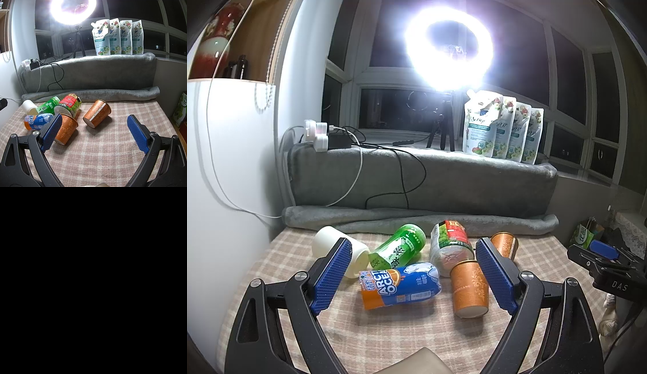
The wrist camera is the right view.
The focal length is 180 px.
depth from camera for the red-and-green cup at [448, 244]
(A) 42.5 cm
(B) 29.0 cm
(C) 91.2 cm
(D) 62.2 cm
B
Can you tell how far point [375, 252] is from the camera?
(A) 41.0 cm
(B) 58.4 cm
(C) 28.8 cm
C
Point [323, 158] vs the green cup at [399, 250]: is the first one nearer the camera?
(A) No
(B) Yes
A
